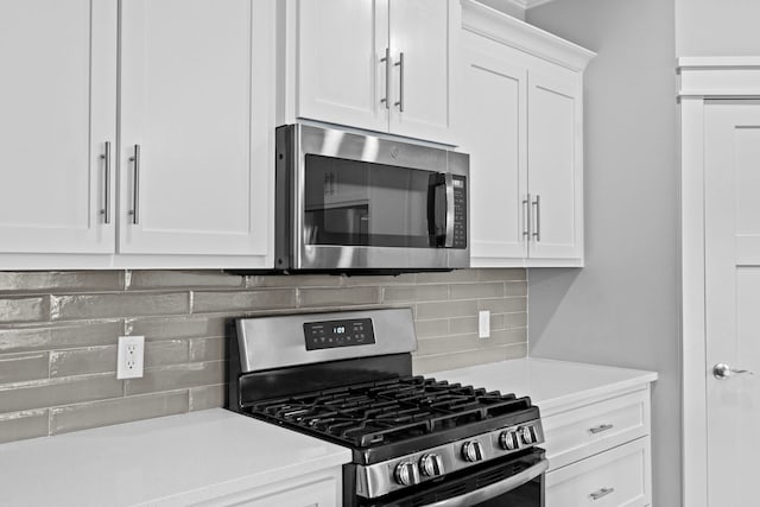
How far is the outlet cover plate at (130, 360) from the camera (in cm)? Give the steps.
Edge pixels: (130, 335), (130, 379)
Actual span ≈ 12.1 cm
Span in pixels = 379 - 335 = 44 px
Focal length ≈ 650 px
Distance = focal length × actual span / span in pixels = 650 × 12.1 / 44 = 178.8 cm
